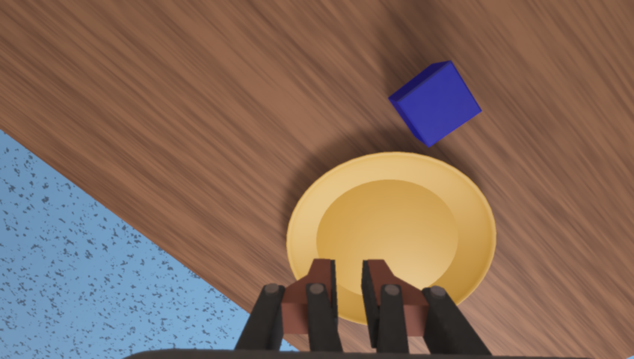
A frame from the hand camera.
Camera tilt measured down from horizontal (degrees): 69°
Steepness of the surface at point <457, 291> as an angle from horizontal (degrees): 23°
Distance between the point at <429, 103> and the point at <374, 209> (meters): 0.094 m
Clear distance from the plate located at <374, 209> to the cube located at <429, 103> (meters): 0.010 m
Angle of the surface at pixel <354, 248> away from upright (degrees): 90°
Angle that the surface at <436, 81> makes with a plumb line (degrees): 90°
